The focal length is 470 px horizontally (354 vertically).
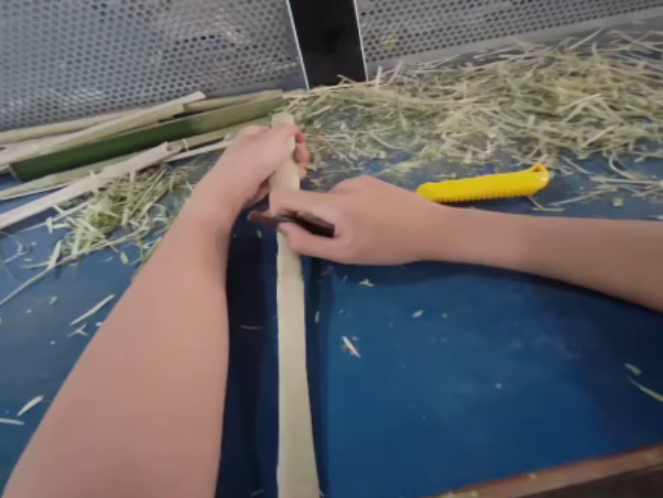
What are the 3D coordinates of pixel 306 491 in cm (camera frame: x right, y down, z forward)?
(-1.5, 16.6, 26.7)

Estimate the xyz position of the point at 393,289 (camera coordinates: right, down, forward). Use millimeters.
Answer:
(44, 39, 368)

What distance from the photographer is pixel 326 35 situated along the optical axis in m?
0.547

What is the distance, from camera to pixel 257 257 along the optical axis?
40.4cm

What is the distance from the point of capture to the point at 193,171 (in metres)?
0.494

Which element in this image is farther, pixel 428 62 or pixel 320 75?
pixel 428 62

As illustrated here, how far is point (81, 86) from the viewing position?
550 millimetres

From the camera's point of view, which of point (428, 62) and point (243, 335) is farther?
point (428, 62)

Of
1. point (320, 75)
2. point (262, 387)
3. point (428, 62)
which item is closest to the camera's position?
point (262, 387)

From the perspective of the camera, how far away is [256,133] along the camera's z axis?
0.427 meters

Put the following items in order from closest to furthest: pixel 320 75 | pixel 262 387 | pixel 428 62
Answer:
pixel 262 387
pixel 320 75
pixel 428 62

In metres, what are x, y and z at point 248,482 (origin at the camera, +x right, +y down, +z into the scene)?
(-0.048, 0.170, 0.278)

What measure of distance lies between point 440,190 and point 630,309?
180 mm

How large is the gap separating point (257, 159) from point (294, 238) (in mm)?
116

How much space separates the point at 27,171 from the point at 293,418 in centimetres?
46.7

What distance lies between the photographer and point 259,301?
1.218ft

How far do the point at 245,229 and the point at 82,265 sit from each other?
154mm

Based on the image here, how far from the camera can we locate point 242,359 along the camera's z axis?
0.335 metres

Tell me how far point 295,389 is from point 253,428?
39mm

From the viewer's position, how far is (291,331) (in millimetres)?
329

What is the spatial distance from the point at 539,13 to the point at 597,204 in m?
0.475

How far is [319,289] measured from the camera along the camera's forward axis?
0.372 metres
